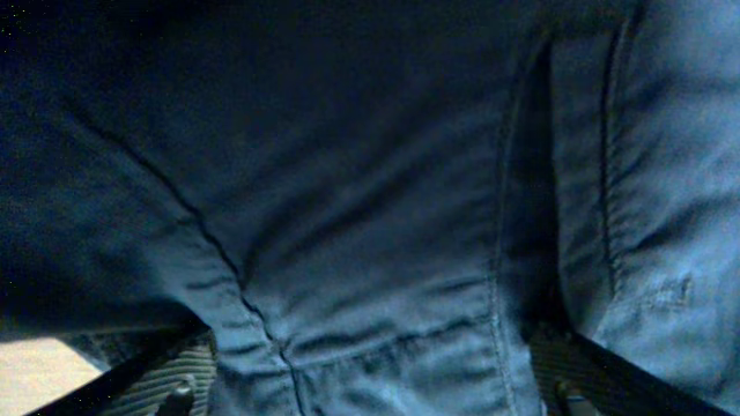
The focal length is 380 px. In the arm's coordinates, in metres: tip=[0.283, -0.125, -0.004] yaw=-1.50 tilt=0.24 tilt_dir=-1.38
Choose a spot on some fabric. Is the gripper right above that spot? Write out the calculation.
Fabric: at (370, 208)
Going straight down, the gripper lands at: (368, 340)
Gap right in the image ≈ 0.001 m
Gap up in the image ≈ 0.035 m
Image right, in the arm's axes = (cos(yaw), sin(yaw)) = (cos(-1.50), sin(-1.50)) = (0.071, -0.997)
Image up, in the arm's axes = (-sin(yaw), cos(yaw)) = (0.997, 0.071)
Move = gap right · image right + gap up · image up = 0.001 · (0.071, -0.997) + 0.035 · (0.997, 0.071) = (0.035, 0.001) m
Goal = tip + move = (0.283, -0.125) + (0.035, 0.001) = (0.318, -0.124) m
Distance to move = √(0.035² + 0.001²) = 0.035 m
Lined up (within 0.02 m)? 0.035 ≥ 0.02, so no
